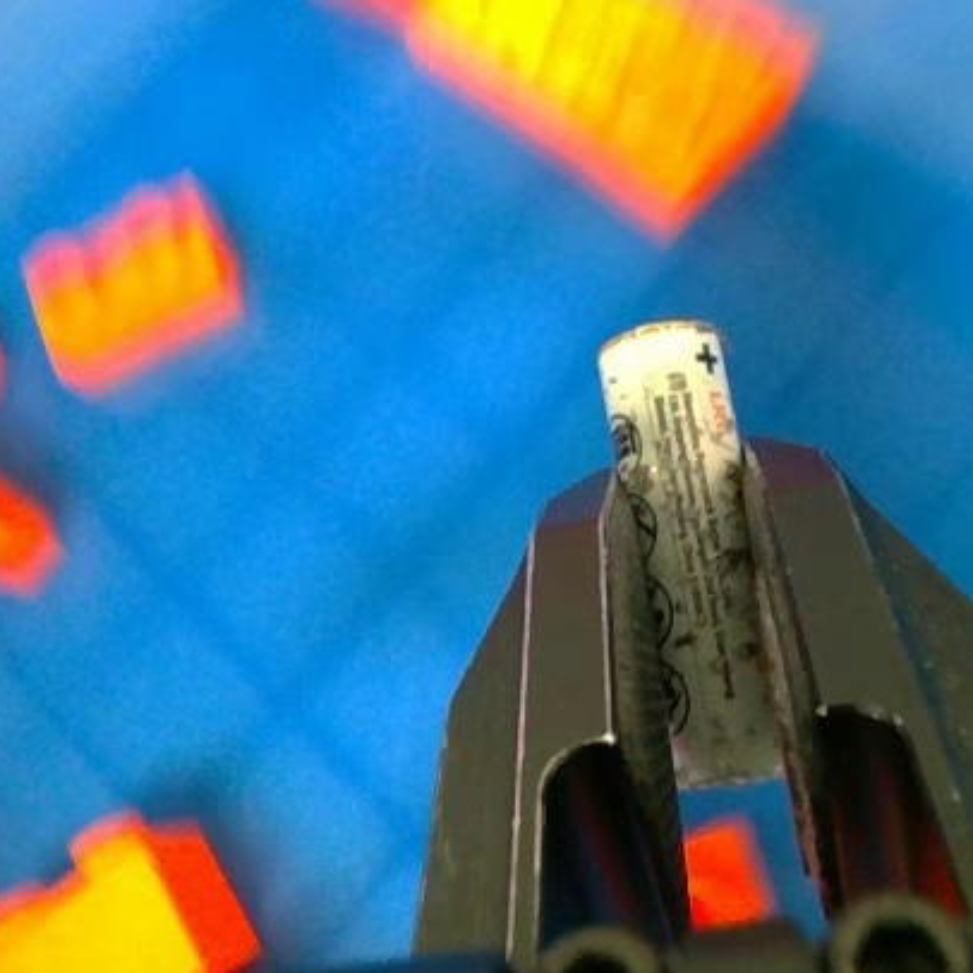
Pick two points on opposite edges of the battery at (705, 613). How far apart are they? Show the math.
Real size ~ 4.7 cm
Endpoints: (657, 325), (733, 781)
Size in pixels = sqrt((733 - 657)**2 + (781 - 325)**2) = 462 px
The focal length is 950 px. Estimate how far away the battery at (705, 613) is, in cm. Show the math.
Distance = focal length * real size / size in pixels = 950 * 4.7 / 462 = 9.7 cm
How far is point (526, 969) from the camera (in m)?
0.056
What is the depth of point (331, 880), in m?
0.141
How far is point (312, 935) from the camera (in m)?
0.138
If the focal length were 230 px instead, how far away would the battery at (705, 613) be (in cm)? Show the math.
Distance = focal length * real size / size in pixels = 230 * 4.7 / 462 = 2.3 cm
